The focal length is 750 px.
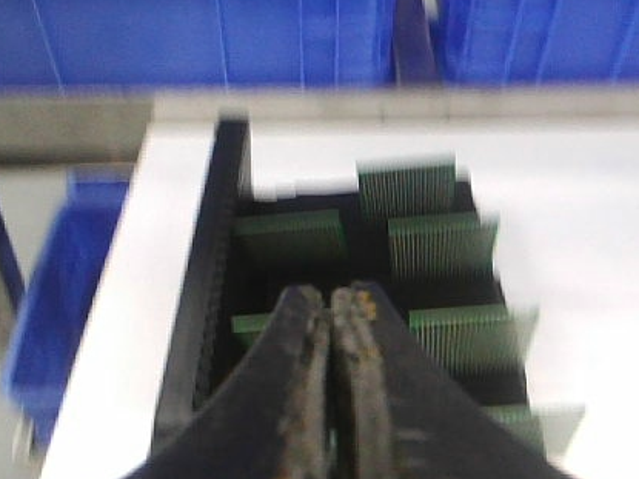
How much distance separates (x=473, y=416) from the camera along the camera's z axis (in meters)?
0.083

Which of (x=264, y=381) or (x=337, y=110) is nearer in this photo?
(x=264, y=381)

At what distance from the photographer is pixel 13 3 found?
560 mm

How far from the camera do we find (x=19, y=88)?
24.75 inches

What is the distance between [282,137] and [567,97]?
0.246 meters

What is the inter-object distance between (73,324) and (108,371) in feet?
2.190

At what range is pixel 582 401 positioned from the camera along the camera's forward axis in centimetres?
44.1

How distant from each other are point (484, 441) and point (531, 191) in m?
0.528

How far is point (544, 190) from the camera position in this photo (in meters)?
0.583

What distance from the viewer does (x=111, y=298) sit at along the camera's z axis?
1.638 feet

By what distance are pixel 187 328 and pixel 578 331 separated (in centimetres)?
25.3

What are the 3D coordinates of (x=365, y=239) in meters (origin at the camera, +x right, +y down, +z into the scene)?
(0.030, 0.000, 0.493)

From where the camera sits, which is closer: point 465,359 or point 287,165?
point 465,359

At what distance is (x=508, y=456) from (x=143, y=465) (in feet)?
0.112

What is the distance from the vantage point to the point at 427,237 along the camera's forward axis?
41.8 centimetres

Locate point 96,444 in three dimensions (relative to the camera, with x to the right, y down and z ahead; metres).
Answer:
(-0.120, 0.109, 0.425)

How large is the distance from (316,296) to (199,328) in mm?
247

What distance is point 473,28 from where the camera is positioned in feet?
1.947

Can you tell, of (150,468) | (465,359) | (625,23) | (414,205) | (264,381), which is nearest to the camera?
(150,468)

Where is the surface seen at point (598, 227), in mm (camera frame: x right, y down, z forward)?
(203, -9, 551)

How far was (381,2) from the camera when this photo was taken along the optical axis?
0.573m

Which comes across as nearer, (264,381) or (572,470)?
(264,381)

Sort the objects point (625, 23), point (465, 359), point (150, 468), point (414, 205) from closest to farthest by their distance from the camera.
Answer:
point (150, 468) → point (465, 359) → point (414, 205) → point (625, 23)
